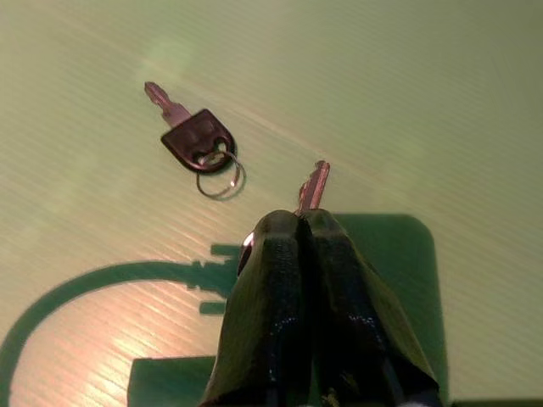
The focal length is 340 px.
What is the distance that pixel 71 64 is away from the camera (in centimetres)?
12.6

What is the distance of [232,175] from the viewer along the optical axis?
0.12 metres

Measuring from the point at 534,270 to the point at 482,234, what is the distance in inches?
0.78

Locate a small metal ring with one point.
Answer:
[238, 175]

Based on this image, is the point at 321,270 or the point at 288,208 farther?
the point at 288,208

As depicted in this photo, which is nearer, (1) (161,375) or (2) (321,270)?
(2) (321,270)

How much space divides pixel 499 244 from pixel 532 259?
12mm

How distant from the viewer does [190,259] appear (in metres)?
0.11

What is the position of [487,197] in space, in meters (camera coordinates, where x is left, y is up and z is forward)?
(-0.077, 0.002, 0.121)

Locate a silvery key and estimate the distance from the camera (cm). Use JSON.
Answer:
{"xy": [312, 184], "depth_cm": 11.8}

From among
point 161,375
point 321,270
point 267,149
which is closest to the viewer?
point 321,270

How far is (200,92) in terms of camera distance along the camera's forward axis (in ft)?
0.41

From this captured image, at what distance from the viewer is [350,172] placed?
0.12 metres

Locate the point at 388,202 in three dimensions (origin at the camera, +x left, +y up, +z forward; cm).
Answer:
(-4.0, 0.0, 11.7)

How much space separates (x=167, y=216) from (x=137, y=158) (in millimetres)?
23

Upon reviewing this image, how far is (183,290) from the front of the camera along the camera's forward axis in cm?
10.5

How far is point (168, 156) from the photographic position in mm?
117

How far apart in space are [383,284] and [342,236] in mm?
16

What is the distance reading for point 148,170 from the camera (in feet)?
0.38
